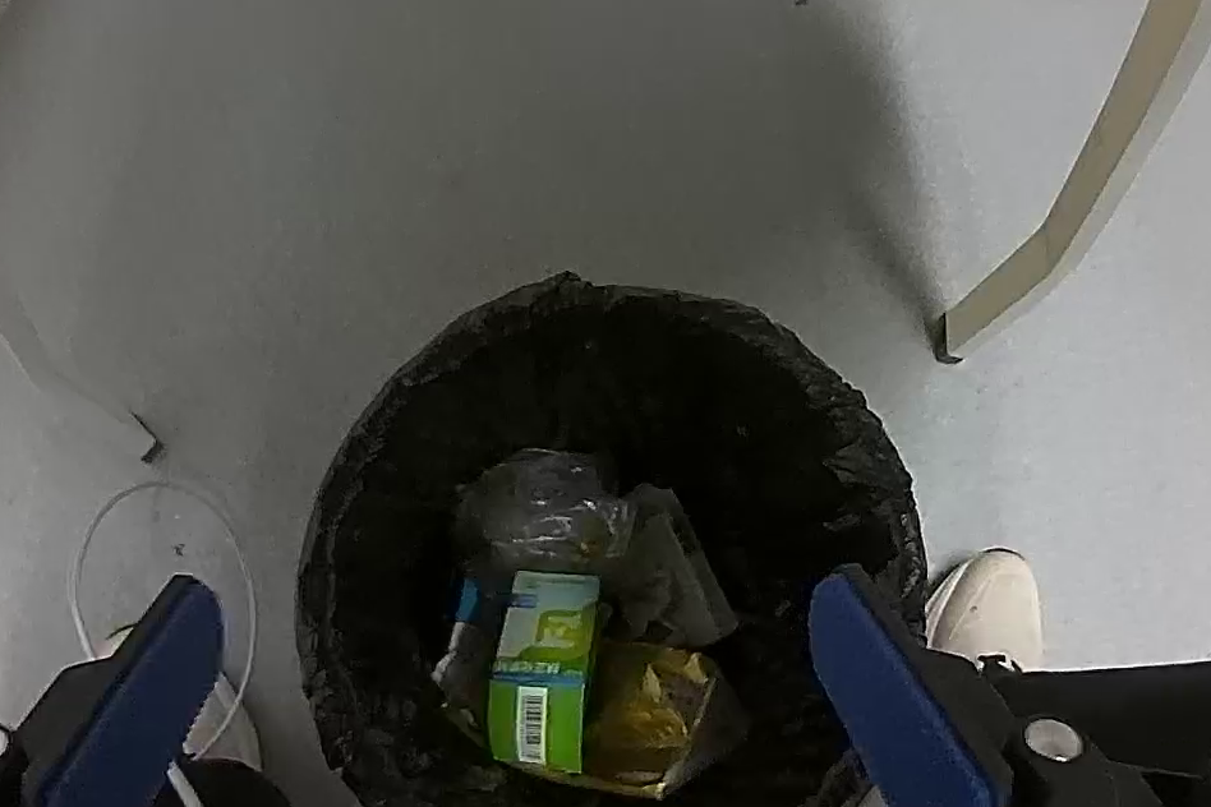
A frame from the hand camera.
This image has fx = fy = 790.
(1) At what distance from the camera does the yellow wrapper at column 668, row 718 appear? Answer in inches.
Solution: 14.1 in.
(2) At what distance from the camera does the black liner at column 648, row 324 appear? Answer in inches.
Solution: 13.4 in.
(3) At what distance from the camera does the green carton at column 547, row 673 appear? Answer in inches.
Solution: 14.5 in.
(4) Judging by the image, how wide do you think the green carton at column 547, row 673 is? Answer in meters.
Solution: 0.050 m.
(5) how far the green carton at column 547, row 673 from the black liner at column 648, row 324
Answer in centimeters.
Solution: 17.6 cm.
